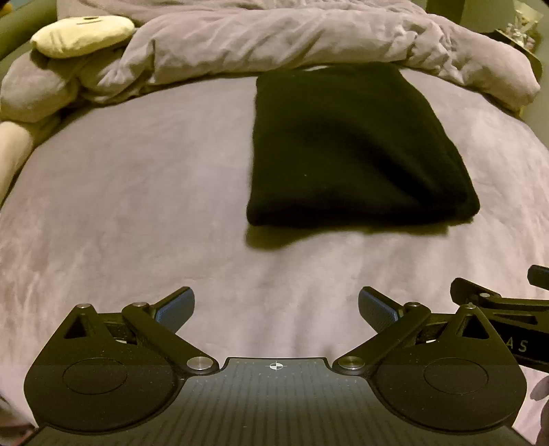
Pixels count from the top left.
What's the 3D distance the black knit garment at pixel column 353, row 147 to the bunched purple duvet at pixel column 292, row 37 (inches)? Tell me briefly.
Estimated: 15.6 inches.

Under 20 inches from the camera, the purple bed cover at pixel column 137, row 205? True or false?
True

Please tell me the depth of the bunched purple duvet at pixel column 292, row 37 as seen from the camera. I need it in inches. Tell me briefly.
17.8 inches, roughly.

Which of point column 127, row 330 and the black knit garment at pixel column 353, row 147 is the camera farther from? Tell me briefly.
The black knit garment at pixel column 353, row 147 is the more distant one.

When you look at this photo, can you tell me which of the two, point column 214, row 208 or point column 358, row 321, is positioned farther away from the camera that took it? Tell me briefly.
It's point column 214, row 208.

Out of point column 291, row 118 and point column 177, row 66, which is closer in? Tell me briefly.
Point column 291, row 118, by the look of it.

